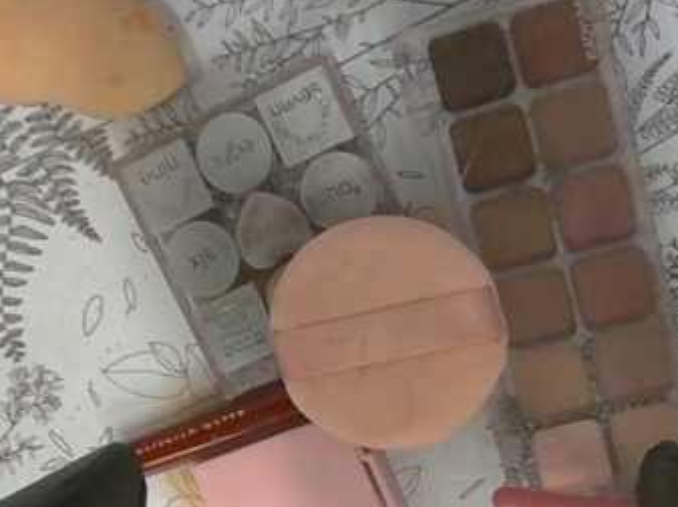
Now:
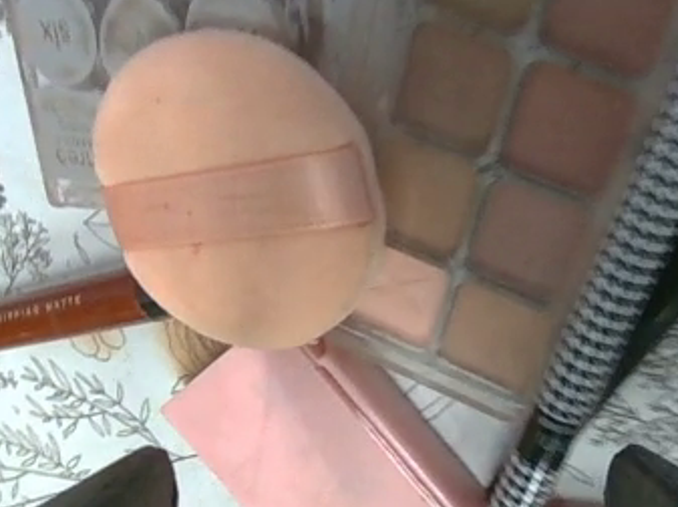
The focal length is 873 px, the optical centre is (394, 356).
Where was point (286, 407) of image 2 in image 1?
[285, 505]
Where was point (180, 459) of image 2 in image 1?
out of view
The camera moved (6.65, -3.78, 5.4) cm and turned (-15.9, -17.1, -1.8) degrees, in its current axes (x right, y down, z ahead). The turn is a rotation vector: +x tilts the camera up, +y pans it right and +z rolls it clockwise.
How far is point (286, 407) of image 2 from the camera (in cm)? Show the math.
Same point in image 1: (285, 505)
Lens distortion: small
With the camera's turn undone = (285, 505) rotated by (15.9, 17.1, 1.8) degrees = (548, 260)
Parallax in x = 548 − 286 = 262 px
Pixels from centre = 548 − 394 = 154 px
Depth = (focal length × move right − pixels from centre × move ahead) / parallax = (873 × 6.65 − 154 × 5.4) / 262 = (5805.45 − 831.6) / 262 = 4973.85 / 262 = 19.0 cm
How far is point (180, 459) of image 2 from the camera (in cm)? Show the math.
Same point in image 1: out of view, so can't triangulate
Estimated depth ≈ 23.0 cm
